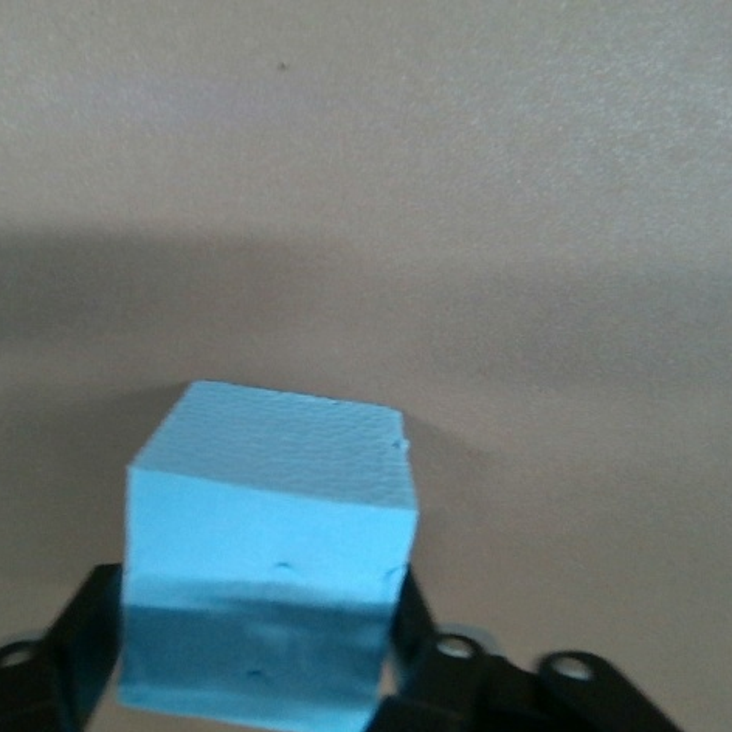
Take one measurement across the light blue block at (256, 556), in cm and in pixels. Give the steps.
Actual span ≈ 5.8 cm
Endpoints: (127, 534), (401, 581)
Span in the image = √((401 − 127)² + (581 − 534)²) = 278 px
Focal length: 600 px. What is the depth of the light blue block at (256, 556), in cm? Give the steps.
Depth = focal length × actual span / span in the image = 600 × 5.8 / 278 = 12.5 cm
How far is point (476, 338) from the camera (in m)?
0.16
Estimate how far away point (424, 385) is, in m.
0.17
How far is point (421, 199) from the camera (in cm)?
15.2
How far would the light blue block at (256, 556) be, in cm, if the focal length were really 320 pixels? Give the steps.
Depth = focal length × actual span / span in the image = 320 × 5.8 / 278 = 6.7 cm
